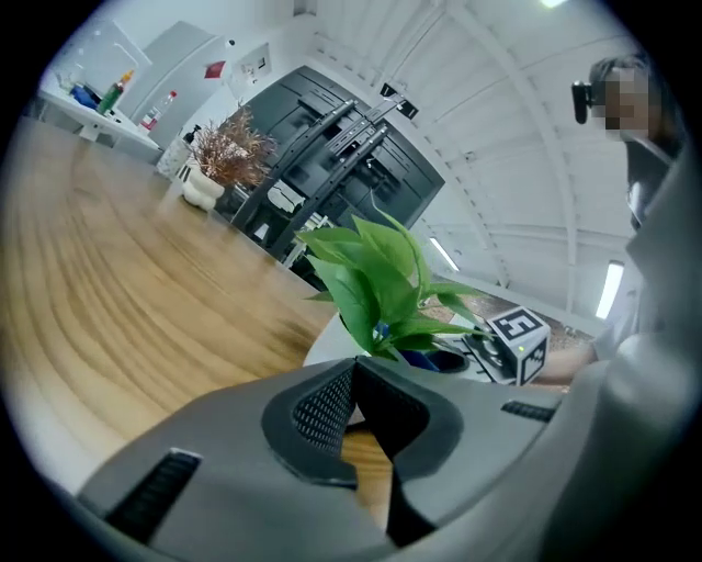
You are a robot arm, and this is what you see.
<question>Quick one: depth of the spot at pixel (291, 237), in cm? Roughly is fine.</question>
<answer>Roughly 65cm</answer>
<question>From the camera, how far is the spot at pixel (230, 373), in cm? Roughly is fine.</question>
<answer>Roughly 11cm</answer>
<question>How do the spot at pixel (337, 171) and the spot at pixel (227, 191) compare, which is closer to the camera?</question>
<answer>The spot at pixel (337, 171)</answer>
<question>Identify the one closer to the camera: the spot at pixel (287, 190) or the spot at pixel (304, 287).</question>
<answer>The spot at pixel (304, 287)</answer>
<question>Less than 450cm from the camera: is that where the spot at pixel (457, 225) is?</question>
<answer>Yes</answer>
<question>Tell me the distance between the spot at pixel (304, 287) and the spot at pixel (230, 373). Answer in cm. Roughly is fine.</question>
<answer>Roughly 38cm</answer>
